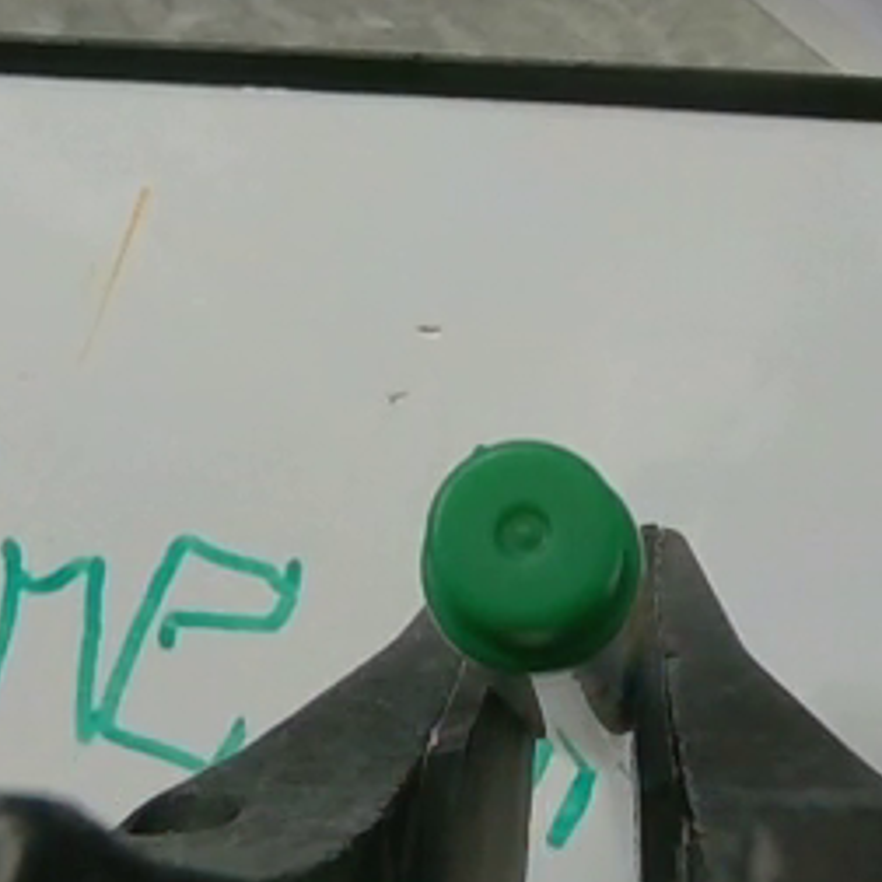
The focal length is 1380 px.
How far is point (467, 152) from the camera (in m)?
0.19
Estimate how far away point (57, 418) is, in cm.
20.3
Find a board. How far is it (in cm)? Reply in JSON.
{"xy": [106, 348], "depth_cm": 20.2}
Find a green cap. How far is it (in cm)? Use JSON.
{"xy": [526, 540], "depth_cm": 9.6}
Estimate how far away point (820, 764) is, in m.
0.09
